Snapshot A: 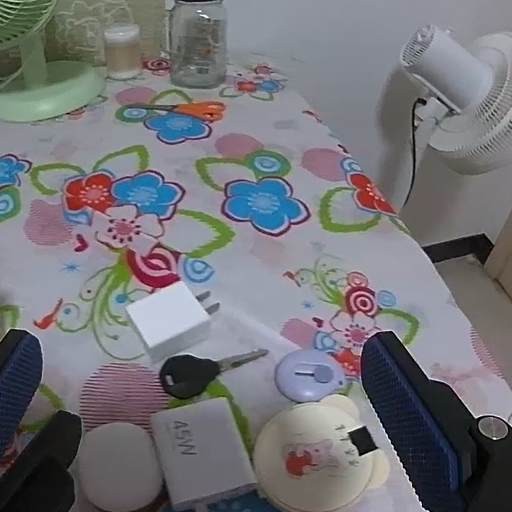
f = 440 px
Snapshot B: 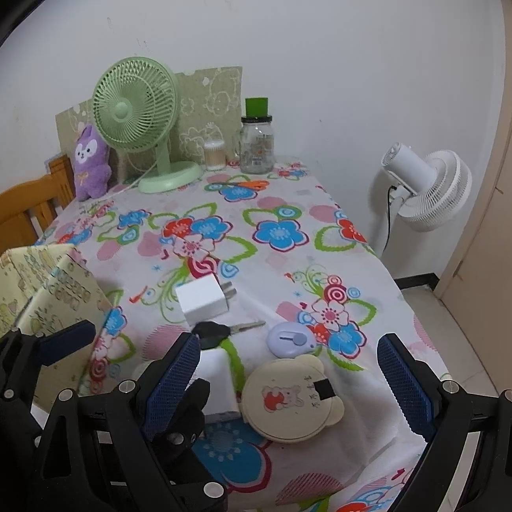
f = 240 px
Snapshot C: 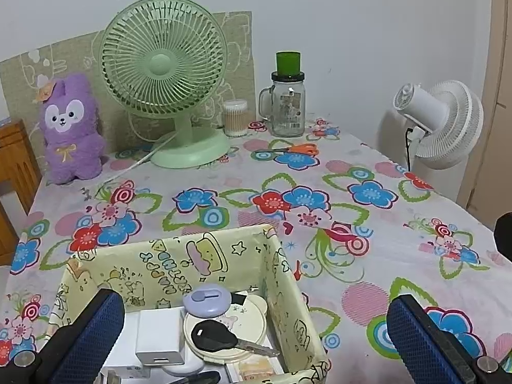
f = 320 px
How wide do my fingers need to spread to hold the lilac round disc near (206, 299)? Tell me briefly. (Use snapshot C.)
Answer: Roughly 4 cm.
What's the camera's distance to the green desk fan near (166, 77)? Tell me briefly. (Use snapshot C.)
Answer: About 46 cm from the camera.
